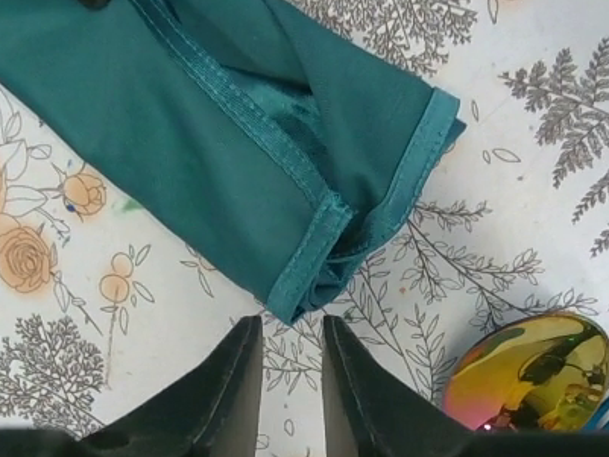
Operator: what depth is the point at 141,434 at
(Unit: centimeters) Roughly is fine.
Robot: About 7 cm from the camera.
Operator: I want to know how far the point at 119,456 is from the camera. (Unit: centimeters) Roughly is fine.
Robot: The camera is 6 cm from the point at 119,456.
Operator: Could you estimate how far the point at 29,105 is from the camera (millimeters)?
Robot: Estimated at 220 mm.
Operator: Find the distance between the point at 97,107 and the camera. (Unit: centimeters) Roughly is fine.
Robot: Approximately 21 cm.
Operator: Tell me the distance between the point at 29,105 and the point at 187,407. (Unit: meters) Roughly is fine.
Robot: Roughly 0.17 m in a straight line.
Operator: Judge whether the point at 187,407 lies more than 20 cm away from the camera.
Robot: no
